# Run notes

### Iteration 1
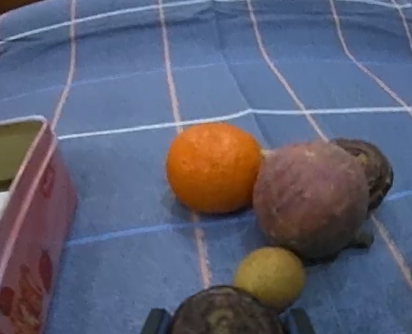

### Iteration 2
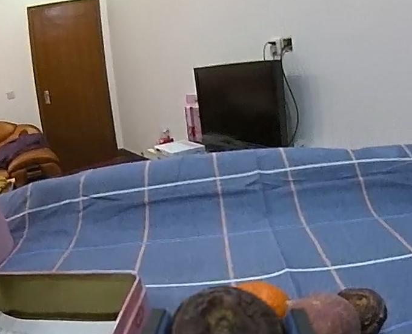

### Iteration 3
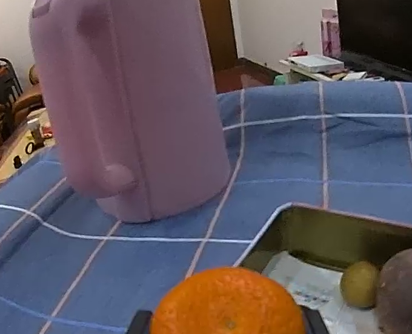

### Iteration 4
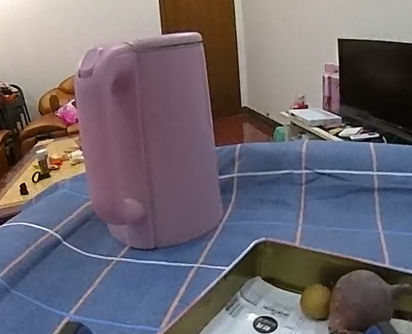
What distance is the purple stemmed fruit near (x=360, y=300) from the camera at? 21.3 cm
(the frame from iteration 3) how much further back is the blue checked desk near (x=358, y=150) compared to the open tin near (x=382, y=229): 15.8 cm
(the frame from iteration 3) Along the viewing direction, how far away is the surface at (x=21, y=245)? 29.0 cm
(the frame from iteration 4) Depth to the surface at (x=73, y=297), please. 30.4 cm
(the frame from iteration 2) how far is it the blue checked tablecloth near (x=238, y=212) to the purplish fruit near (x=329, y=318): 25.2 cm
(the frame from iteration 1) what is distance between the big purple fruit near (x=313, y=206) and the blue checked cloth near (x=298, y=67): 22.0 cm
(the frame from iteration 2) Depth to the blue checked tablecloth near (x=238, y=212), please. 42.7 cm
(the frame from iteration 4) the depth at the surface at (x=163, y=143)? 35.9 cm
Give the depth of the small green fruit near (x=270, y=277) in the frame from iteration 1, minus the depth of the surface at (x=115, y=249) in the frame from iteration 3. -16.2 cm
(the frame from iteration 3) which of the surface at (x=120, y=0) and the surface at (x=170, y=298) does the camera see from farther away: the surface at (x=120, y=0)
